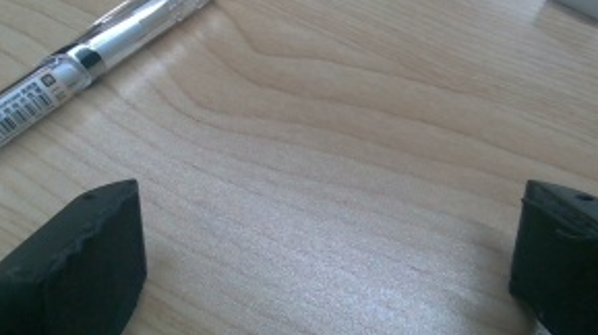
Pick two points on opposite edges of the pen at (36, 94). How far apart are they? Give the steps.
Actual size ≈ 1.0 cm
Endpoints: (25, 78), (48, 112)
Size in pixels = √((48 - 25)² + (112 - 78)²) = 41 px
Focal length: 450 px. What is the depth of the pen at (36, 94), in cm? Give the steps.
Depth = focal length × actual size / size in pixels = 450 × 1.0 / 41 = 11.0 cm
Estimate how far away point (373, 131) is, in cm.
12.0
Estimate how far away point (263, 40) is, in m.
0.135
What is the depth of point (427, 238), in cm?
10.5
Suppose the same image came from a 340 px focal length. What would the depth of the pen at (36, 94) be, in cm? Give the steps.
Depth = focal length × actual size / size in pixels = 340 × 1.0 / 41 = 8.3 cm
